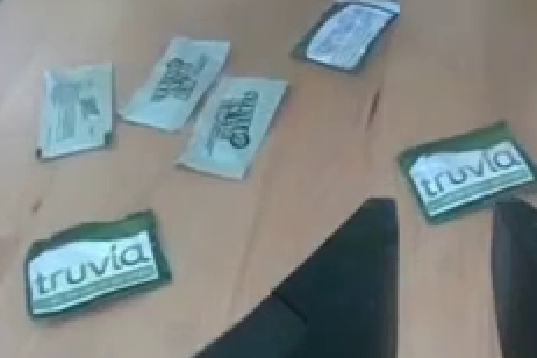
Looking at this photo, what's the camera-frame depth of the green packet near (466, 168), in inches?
12.3 inches
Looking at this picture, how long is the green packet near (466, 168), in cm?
4.9 centimeters
